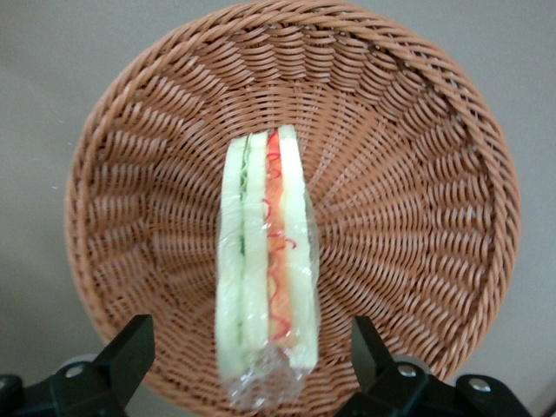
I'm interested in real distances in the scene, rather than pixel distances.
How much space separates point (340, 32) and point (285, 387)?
0.642 feet

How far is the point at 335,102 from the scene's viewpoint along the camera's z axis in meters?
0.241

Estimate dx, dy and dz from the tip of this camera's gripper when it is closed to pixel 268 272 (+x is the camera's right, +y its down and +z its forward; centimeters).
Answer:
(0.6, -2.3, 0.3)

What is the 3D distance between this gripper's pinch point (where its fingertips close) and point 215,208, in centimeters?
11.3

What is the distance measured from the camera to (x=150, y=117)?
8.83 inches

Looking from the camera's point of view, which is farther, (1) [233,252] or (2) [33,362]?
(2) [33,362]

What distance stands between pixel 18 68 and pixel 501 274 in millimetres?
373

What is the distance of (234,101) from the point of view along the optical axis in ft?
0.796

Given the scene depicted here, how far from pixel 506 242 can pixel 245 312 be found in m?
0.171

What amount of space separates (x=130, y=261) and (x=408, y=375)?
215mm

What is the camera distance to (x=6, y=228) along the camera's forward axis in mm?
279

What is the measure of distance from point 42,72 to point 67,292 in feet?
0.585

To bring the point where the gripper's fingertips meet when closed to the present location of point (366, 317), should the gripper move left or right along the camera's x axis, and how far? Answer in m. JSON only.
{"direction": "right", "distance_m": 0.048}

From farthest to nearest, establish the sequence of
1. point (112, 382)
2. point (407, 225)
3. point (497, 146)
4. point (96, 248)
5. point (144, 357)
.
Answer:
point (407, 225) → point (96, 248) → point (497, 146) → point (144, 357) → point (112, 382)

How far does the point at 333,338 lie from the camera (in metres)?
0.276

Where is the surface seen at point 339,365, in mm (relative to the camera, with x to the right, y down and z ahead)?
(47, 122, 268)

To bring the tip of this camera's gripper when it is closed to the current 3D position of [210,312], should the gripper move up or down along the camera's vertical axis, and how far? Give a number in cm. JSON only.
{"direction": "down", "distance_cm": 2.8}

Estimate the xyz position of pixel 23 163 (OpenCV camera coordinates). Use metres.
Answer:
(-0.205, -0.039, 0.268)

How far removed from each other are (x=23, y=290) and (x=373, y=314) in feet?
0.980

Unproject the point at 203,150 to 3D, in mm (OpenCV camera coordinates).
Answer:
(-57, -46, 249)

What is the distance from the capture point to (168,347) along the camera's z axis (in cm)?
25.7

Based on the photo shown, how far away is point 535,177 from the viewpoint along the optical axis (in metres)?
0.258

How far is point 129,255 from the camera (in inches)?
9.94

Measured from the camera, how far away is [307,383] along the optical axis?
266 millimetres

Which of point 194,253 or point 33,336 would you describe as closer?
point 194,253

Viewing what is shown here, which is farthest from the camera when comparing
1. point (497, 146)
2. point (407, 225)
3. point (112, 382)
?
point (407, 225)

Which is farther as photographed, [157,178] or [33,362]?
[33,362]
